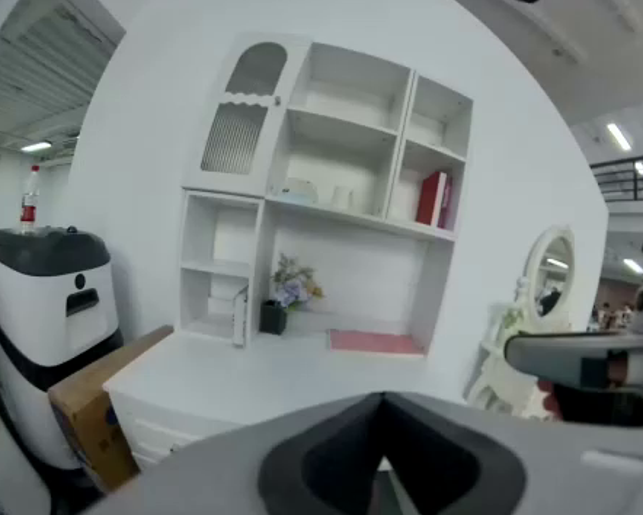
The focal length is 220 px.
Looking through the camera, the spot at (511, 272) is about 1.099 metres away.
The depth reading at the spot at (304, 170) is 1.145 metres.
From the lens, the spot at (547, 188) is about 1.049 metres away.
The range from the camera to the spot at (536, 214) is 1.068 metres.
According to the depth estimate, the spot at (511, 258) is 1.095 metres from the camera.
